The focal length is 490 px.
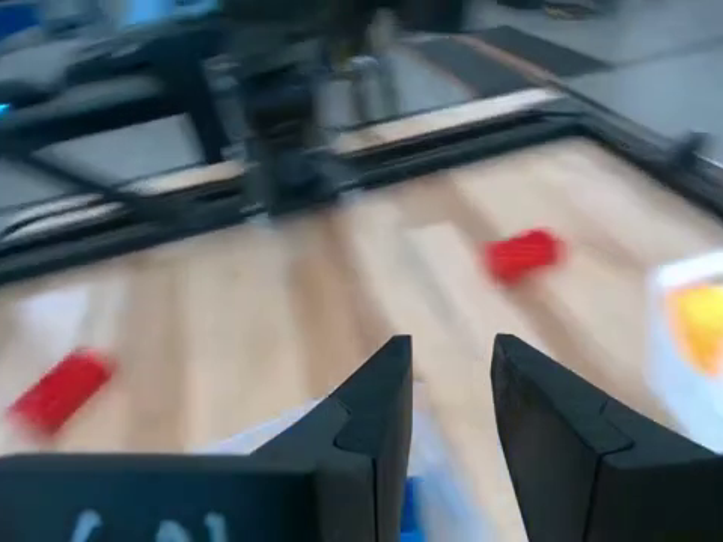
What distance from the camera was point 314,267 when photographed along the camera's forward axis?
478 millimetres

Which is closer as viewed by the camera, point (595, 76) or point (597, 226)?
point (597, 226)

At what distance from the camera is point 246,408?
359 millimetres

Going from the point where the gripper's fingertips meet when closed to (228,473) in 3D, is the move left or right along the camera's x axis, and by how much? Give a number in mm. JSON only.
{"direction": "left", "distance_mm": 30}

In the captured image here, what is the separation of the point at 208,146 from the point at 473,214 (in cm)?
61.2

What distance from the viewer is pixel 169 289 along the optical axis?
49.0 cm

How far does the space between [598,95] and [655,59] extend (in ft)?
2.502

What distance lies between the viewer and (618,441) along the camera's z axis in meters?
0.058

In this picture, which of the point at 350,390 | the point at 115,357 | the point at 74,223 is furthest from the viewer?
the point at 74,223

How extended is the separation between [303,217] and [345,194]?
0.055m

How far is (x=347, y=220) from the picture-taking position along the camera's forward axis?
53.5 cm

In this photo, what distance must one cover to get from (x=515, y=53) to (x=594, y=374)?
3772 millimetres

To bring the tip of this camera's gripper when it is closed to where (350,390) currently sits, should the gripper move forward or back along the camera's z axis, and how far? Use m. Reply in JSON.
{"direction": "back", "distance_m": 0.031}

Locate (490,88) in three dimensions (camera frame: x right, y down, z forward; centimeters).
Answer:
(83.8, -118.6, 308.8)

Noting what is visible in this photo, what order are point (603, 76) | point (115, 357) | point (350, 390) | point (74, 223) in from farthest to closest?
point (603, 76)
point (74, 223)
point (115, 357)
point (350, 390)

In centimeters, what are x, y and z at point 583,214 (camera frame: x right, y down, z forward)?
(22.3, -5.7, 47.0)

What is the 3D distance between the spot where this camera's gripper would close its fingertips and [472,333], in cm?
27.7

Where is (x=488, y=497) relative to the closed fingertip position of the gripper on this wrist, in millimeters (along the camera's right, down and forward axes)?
(53, 112, 166)

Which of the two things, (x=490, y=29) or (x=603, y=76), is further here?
(x=490, y=29)

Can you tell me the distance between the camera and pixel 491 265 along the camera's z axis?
16.70 inches

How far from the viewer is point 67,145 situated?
2.796ft

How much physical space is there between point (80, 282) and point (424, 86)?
3094mm

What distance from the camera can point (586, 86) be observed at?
288.1 centimetres

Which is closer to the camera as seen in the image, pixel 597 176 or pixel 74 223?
pixel 597 176

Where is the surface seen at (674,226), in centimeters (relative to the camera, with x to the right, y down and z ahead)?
(29.4, -4.2, 43.0)

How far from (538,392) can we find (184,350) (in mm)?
389

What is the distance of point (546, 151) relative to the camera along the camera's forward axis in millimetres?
585
